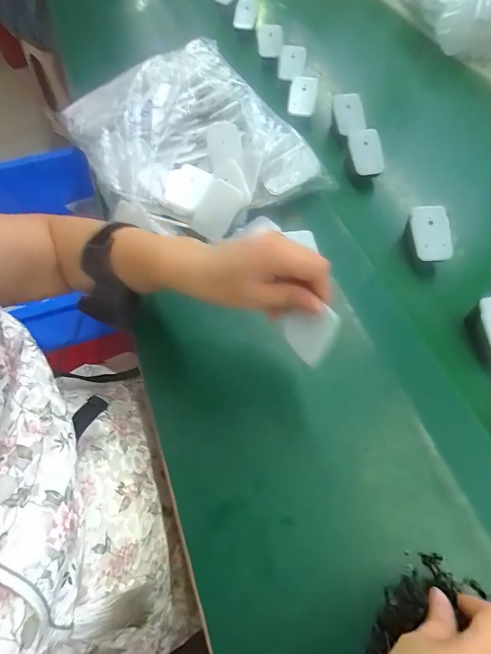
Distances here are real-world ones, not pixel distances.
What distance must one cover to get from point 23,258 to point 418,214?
42.7 cm

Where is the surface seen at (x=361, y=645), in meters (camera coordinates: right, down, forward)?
(0.088, 0.242, 0.259)

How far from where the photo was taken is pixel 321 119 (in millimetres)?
508

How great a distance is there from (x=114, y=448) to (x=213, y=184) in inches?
12.41

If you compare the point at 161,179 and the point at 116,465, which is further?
the point at 161,179

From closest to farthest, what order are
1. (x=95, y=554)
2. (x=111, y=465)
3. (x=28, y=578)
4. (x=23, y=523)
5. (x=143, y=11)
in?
(x=28, y=578), (x=23, y=523), (x=95, y=554), (x=111, y=465), (x=143, y=11)

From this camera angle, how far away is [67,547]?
221 millimetres

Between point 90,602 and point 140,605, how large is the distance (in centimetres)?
5.4

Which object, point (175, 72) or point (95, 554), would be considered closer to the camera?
point (95, 554)

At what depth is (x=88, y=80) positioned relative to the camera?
833 millimetres

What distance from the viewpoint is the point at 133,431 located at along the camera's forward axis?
381mm

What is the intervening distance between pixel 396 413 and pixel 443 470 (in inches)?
2.52

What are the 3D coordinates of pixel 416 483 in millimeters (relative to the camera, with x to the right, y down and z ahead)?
(159, 146, 318)

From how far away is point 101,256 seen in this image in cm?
31.2

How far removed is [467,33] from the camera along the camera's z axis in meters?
0.501

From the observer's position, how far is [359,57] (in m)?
0.667

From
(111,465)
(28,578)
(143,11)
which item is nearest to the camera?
(28,578)

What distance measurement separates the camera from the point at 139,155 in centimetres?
41.7

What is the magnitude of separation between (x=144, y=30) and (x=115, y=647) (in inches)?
42.92

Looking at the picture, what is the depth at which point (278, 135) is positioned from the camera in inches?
16.06

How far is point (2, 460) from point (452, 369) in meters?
0.421

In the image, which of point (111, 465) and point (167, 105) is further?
point (167, 105)

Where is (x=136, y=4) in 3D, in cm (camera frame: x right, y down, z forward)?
(-24.8, -73.5, 77.5)
